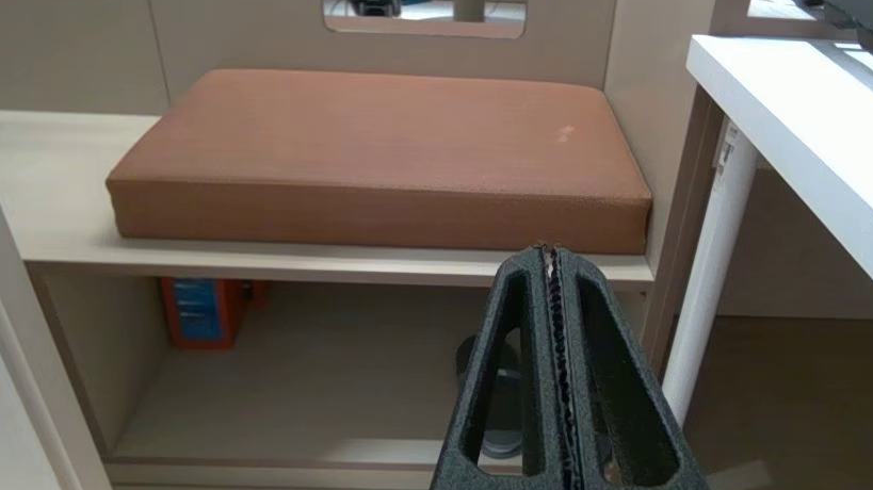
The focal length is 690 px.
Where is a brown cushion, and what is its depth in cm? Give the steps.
Pixel: (381, 156)
Endpoints: (129, 151), (638, 168)
Size in pixels = sqrt((638 - 129)^2 + (168 - 151)^2) = 509 px
Physical size ≈ 69.1 cm
Distance = focal length * physical size / size in pixels = 690 * 69.1 / 509 = 93.7 cm
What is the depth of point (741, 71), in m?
0.614
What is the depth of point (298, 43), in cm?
119.3
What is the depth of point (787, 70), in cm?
62.6
